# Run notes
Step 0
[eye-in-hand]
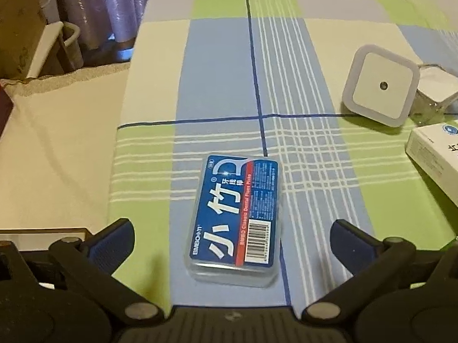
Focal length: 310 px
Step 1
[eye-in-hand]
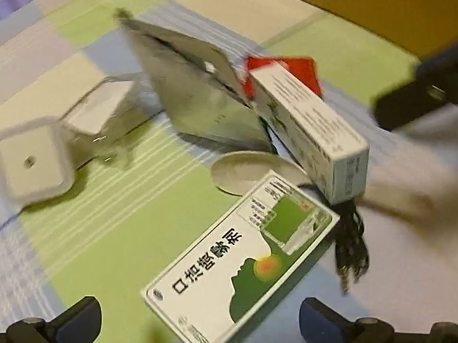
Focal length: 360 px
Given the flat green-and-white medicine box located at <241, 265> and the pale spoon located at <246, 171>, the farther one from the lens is the pale spoon.
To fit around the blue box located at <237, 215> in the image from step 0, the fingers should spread 0.052 m.
